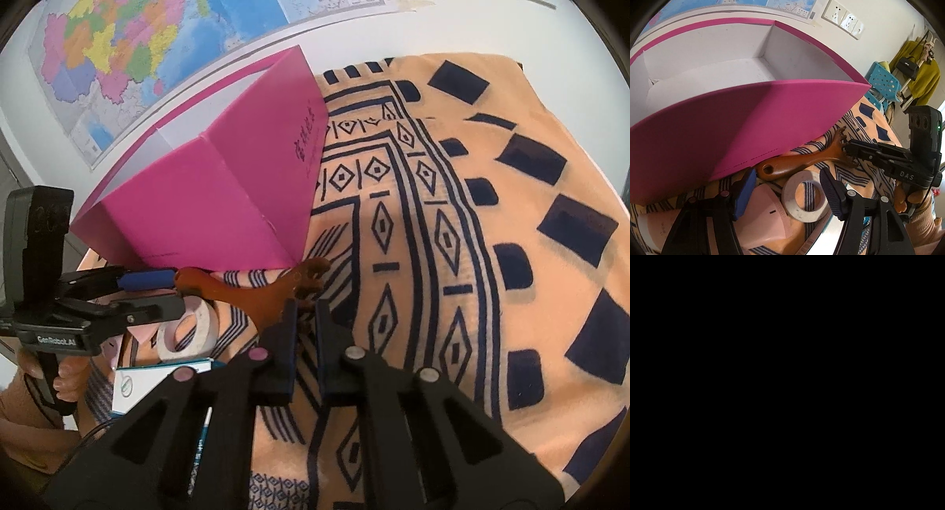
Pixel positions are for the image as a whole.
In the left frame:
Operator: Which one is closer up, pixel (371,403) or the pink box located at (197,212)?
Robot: Pixel (371,403)
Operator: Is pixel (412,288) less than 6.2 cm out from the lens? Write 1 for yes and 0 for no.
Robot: 0
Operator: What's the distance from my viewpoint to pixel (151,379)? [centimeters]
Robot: About 12.2 cm
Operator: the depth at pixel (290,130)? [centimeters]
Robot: About 16.8 cm
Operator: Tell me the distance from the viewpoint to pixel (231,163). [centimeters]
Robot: About 10.3 cm
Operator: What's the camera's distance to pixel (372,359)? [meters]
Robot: About 0.082 m
